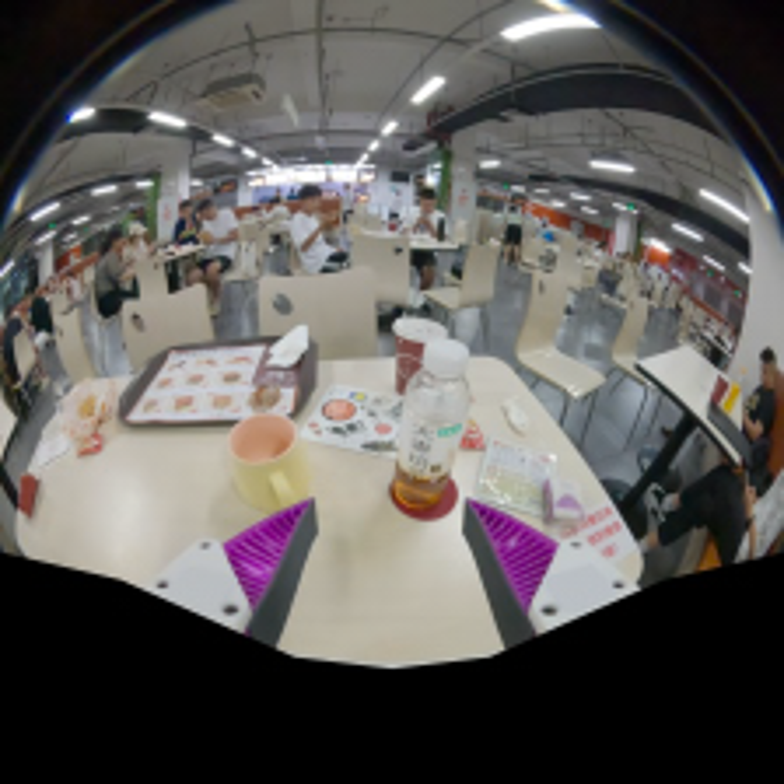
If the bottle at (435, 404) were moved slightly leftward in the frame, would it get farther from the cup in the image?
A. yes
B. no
B. no
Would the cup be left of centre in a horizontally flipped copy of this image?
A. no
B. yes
A. no
